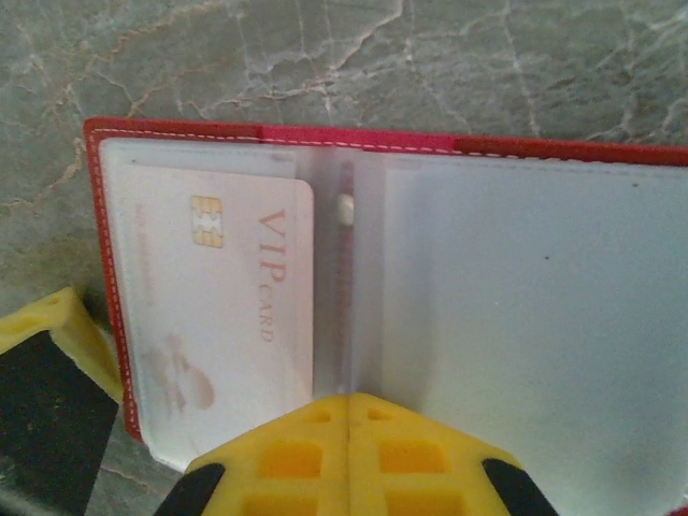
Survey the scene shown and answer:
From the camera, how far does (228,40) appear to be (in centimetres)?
9.3

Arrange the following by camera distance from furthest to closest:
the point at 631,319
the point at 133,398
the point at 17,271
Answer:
the point at 17,271 > the point at 133,398 > the point at 631,319

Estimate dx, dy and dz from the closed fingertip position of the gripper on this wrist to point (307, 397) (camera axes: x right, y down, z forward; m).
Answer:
(-0.010, 0.000, 0.010)

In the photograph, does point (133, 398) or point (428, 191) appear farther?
point (133, 398)

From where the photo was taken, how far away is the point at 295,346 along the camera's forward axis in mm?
101

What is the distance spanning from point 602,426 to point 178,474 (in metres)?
0.138

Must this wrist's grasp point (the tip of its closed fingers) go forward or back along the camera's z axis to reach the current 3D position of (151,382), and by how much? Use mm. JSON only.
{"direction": "forward", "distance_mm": 37}

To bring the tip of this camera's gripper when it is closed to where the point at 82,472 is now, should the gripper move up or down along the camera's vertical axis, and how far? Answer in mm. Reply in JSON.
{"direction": "down", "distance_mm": 26}

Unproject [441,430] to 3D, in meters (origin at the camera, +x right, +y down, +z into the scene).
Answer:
(0.016, 0.031, 0.073)

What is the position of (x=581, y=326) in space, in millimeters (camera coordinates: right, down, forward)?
(41, 13, 73)

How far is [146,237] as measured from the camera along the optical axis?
11.5cm

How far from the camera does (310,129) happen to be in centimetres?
8.8

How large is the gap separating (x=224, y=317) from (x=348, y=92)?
0.209ft

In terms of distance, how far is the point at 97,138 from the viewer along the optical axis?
118 mm

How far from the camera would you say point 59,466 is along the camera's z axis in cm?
11.1

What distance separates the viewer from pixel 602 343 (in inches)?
2.85

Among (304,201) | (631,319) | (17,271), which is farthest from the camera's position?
(17,271)

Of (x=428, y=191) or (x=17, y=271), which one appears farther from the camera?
(x=17, y=271)

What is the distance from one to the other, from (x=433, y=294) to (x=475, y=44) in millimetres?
45

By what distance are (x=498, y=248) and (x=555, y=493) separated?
0.052 m

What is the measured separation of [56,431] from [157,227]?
6.1 cm

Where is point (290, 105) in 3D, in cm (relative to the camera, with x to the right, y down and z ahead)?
(-1.2, -3.2, 9.0)

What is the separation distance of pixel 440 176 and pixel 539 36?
0.089 feet

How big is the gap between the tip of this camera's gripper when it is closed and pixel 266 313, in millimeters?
31

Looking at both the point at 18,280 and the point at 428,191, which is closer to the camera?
the point at 428,191

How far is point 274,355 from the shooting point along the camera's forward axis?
105mm

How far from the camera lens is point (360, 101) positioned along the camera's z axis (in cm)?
8.3
